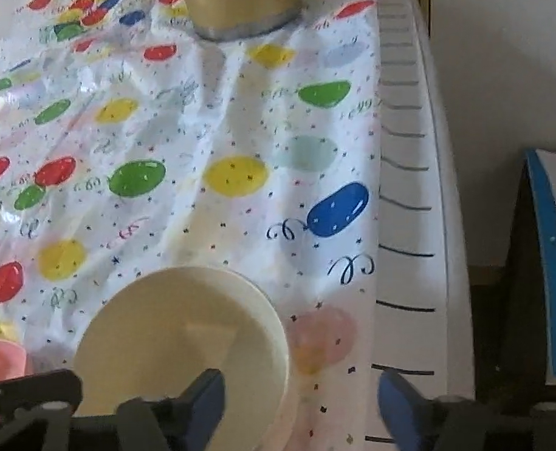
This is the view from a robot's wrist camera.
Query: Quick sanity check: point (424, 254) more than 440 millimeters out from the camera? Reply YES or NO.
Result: NO
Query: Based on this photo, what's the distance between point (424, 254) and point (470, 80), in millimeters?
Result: Point (424, 254) and point (470, 80) are 484 millimeters apart.
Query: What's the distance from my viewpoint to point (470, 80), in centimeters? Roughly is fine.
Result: Point (470, 80) is at a depth of 63 centimeters.
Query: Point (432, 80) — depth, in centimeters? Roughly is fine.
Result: Looking through the camera, point (432, 80) is about 39 centimeters away.
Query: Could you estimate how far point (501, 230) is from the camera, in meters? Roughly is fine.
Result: The camera is separated from point (501, 230) by 0.86 meters.
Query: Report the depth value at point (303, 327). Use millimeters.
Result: Relative to the camera, point (303, 327) sits at a depth of 252 millimeters.
